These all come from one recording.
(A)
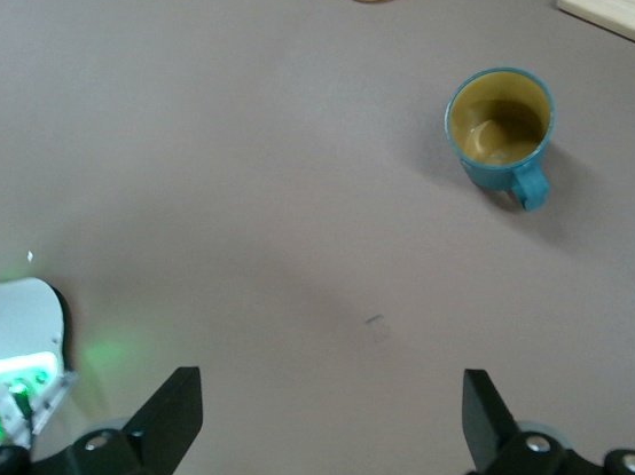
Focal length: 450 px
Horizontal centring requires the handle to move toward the left.
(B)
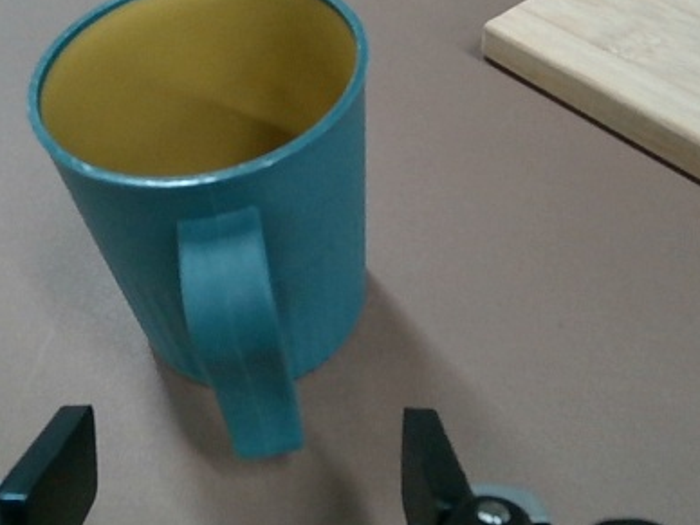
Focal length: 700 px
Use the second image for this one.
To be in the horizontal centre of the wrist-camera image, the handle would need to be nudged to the right.
